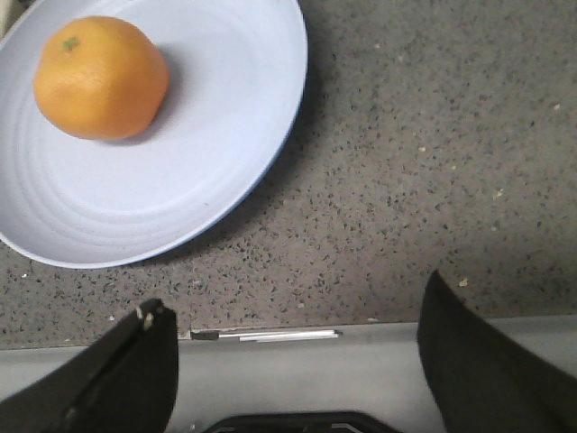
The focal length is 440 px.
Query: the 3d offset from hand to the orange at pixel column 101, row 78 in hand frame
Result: The fingertips need to go 4.0 in left, 2.0 in up and 5.8 in forward.
